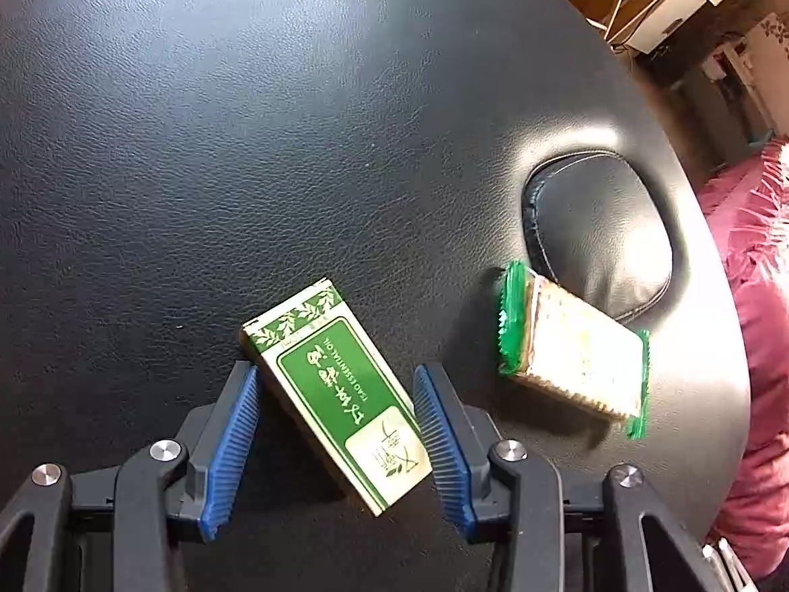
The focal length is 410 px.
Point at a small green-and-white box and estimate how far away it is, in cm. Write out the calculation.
Location: (309, 345)
Endpoints: (304, 424), (389, 366)
Size in the image = √((389 − 304)² + (424 − 366)²) = 103 px
Actual size ≈ 3.0 cm
Distance = focal length × actual size ÷ size in the image = 410 × 3.0 ÷ 103 = 11.9 cm
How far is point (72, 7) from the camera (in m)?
0.164
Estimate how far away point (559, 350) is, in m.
0.154
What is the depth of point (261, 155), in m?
0.166
